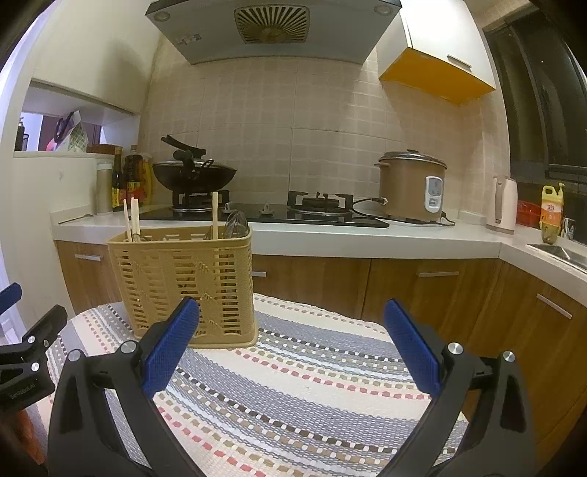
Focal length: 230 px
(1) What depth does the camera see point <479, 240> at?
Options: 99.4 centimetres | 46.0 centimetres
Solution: 46.0 centimetres
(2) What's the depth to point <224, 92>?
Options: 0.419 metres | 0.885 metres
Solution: 0.885 metres
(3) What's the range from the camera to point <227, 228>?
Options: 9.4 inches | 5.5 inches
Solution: 9.4 inches
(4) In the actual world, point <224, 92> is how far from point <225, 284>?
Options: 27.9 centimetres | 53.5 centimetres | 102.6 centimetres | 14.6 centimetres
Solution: 102.6 centimetres
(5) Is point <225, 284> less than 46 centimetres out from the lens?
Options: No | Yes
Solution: Yes
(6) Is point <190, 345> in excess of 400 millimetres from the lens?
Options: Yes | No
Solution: No
